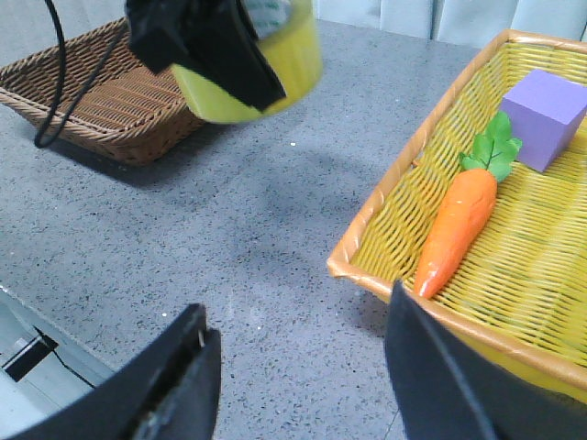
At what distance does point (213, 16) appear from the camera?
228 mm

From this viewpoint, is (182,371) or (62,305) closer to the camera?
(182,371)

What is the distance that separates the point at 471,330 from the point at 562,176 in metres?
0.26

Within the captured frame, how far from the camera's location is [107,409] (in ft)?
0.23

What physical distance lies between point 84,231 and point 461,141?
0.36 m

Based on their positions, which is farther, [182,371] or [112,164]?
[112,164]

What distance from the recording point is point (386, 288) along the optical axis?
26.4 centimetres

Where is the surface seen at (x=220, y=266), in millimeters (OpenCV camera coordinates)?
(-58, 47, 374)

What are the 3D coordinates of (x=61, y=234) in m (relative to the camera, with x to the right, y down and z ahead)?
(-0.207, 0.022, 0.411)

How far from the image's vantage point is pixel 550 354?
0.23 meters

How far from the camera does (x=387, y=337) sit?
0.11 meters

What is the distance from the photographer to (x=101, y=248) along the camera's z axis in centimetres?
39.5

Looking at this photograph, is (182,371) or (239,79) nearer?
(182,371)

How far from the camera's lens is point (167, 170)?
1.563 feet

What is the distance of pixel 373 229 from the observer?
317 mm

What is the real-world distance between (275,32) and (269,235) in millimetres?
174

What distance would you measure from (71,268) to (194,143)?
0.639 feet

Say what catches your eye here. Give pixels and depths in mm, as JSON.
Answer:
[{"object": "purple block", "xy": [542, 107], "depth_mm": 398}, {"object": "toy carrot", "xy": [458, 221], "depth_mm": 347}, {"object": "tape", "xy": [284, 68], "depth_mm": 296}]
